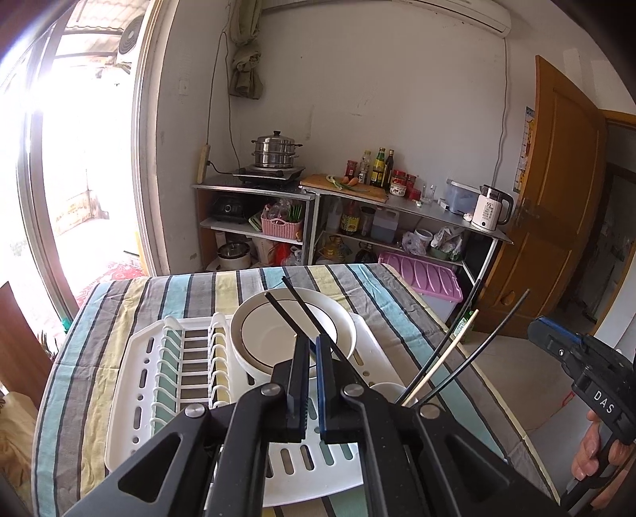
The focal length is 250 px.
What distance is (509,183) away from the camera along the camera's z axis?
122.4 centimetres

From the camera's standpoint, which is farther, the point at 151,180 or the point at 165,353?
the point at 151,180

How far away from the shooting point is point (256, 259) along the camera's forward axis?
1699 mm

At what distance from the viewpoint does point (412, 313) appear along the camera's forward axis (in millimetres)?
467

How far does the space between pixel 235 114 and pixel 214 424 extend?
5.954 ft

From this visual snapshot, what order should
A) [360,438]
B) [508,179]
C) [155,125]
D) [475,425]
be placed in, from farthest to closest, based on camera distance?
1. [508,179]
2. [155,125]
3. [475,425]
4. [360,438]

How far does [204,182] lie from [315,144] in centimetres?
75.4

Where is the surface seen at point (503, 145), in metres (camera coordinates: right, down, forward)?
(1.280, -0.902, 1.099)

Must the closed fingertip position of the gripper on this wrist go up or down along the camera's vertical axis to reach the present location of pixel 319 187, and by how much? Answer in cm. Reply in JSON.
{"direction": "up", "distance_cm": 48.8}

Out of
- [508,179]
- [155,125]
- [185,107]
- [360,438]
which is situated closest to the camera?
[360,438]

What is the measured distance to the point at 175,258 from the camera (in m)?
1.29

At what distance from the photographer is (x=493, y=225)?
3.342ft

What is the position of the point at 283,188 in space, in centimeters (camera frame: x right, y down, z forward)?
(-16.5, -47.1, 121.8)

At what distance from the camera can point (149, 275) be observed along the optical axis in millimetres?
1267

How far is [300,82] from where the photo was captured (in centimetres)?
123.4

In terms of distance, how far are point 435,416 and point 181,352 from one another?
0.35m

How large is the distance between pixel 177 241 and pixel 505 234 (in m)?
1.93

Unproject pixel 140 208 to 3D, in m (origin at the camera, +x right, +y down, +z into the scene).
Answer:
(-0.926, -0.371, 1.019)

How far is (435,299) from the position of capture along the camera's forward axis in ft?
4.08

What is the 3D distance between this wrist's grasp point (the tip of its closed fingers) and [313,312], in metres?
0.20

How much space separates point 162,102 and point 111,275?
4.632ft

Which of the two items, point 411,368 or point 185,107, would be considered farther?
point 185,107

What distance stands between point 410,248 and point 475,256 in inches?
17.91

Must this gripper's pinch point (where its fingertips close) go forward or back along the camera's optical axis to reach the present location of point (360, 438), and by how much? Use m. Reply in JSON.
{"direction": "back", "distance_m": 0.064}

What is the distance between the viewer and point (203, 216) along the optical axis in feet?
4.64

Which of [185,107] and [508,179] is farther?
[508,179]

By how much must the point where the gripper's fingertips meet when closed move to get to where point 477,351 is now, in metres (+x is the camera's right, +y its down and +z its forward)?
(0.151, 0.033, 0.053)
